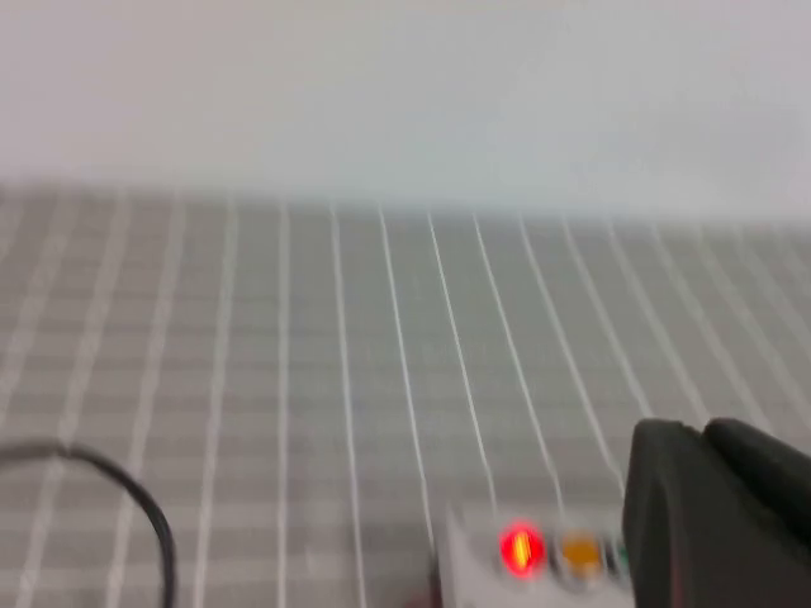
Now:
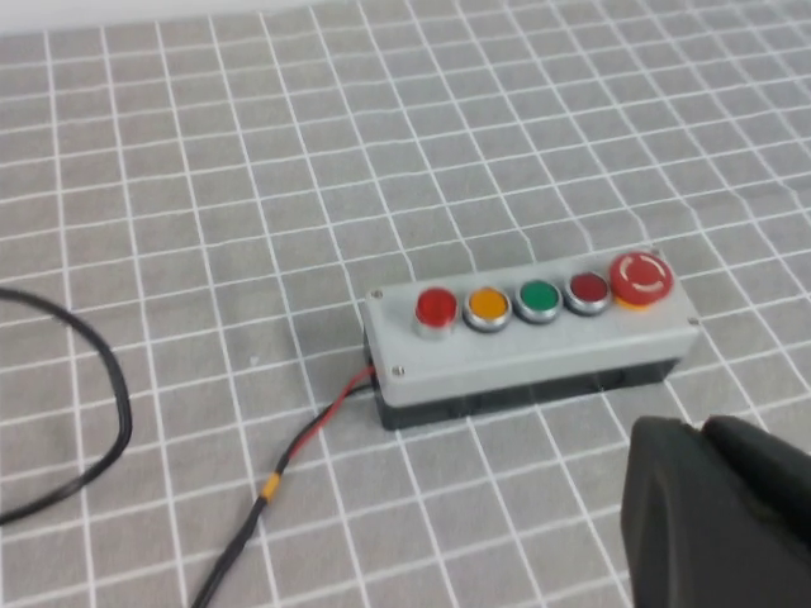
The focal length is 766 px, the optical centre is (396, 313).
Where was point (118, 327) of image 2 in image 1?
[180, 501]
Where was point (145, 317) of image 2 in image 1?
[209, 495]
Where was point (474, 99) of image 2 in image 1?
[577, 321]
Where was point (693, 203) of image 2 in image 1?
hidden
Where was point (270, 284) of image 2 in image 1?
[343, 481]
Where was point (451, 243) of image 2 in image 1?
[541, 476]
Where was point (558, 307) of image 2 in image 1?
hidden
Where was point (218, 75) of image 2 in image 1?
[330, 257]
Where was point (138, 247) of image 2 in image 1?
[219, 417]
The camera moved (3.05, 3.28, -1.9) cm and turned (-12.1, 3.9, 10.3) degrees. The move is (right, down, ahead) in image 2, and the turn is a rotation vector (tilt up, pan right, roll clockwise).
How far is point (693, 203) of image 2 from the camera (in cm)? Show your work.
Same point in image 1: hidden, so can't triangulate
Depth ≈ 63.2 cm
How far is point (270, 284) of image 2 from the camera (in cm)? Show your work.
Same point in image 1: (343, 481)
Lens distortion: small
Without the rotation = (343, 481) rotated by (12.1, -3.9, -10.3) degrees = (308, 329)
Parallax in y = 329 − 284 = 45 px
Pixels from centre = 329 − 313 = 16 px
Depth = (focal length × move down − pixels from centre × move ahead) / parallax = (766 × 3.28 − 16 × (-1.9)) / 45 = (2512.48 − (-30.4)) / 45 = 2542.88 / 45 = 56.5 cm
